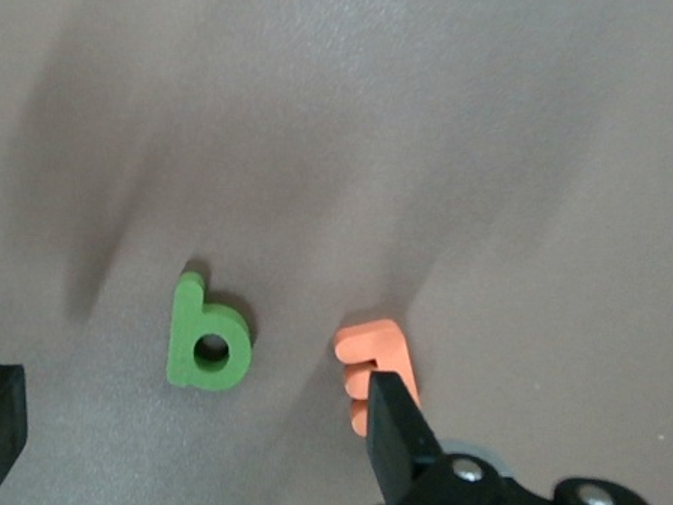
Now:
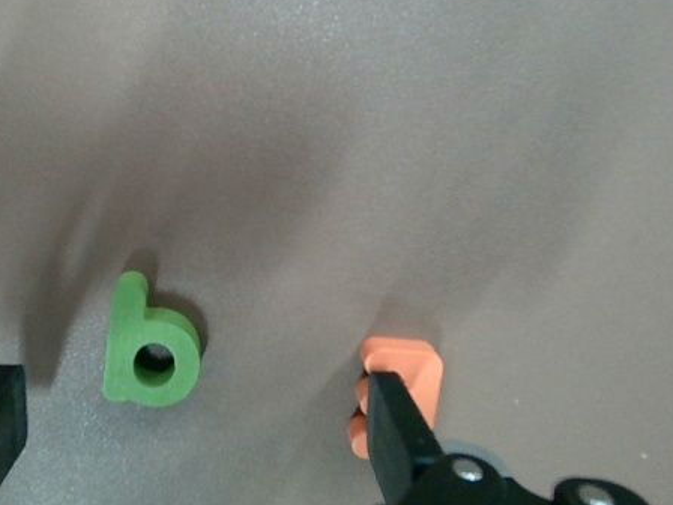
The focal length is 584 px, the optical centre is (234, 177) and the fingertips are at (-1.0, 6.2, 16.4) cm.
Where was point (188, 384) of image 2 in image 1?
[240, 371]
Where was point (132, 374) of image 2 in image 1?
[192, 362]
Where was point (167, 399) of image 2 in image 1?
[222, 384]
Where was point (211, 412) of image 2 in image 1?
[260, 398]
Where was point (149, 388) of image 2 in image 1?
[207, 374]
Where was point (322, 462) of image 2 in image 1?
[331, 442]
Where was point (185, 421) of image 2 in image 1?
[238, 406]
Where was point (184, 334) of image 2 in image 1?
[236, 326]
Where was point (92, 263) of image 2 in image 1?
[145, 253]
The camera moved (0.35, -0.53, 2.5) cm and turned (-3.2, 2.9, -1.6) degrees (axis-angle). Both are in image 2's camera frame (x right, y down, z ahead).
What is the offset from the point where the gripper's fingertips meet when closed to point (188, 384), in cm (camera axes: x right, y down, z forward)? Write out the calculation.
In image 1: (240, 371)
Lens distortion: small
Without the rotation = (240, 371) rotated by (3.2, -2.9, 1.6) degrees = (206, 335)
Parallax in y = 335 - 384 = -49 px
Pixels from centre = 335 - 177 = 158 px
Depth = (focal length × move down - pixels from centre × move ahead) / parallax = (584 × (-0.53) - 158 × 2.5) / (-49) = (-309.52 - 395) / (-49) = -704.52 / (-49) = 14.4 cm
Right of the camera = (x - centre x) × depth / focal length = (188 - 234) × 14.4 / 584 = -1.1 cm
Down from the camera = (y - centre y) × depth / focal length = (384 - 177) × 14.4 / 584 = 5.1 cm
From the fingertips = (right, down, depth) - fingertips = (-1.1, 5.1, 14.4) - (-1.0, 6.2, 16.4) = (-0.1, -1.1, -2.0) cm
Is that point where the fingertips would close? maybe
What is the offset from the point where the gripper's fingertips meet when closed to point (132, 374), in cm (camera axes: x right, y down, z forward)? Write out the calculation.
In image 1: (192, 362)
Lens distortion: small
Without the rotation = (192, 362) rotated by (3.2, -2.9, 1.6) degrees = (158, 326)
Parallax in y = 326 - 374 = -48 px
Pixels from centre = 326 - 177 = 149 px
Depth = (focal length × move down - pixels from centre × move ahead) / parallax = (584 × (-0.53) - 149 × 2.5) / (-48) = (-309.52 - 372.5) / (-48) = -682.02 / (-48) = 14.2 cm
Right of the camera = (x - centre x) × depth / focal length = (132 - 234) × 14.2 / 584 = -2.5 cm
Down from the camera = (y - centre y) × depth / focal length = (374 - 177) × 14.2 / 584 = 4.8 cm
From the fingertips = (right, down, depth) - fingertips = (-2.5, 4.8, 14.2) - (-1.0, 6.2, 16.4) = (-1.5, -1.4, -2.2) cm
Is that point where the fingertips would close? maybe
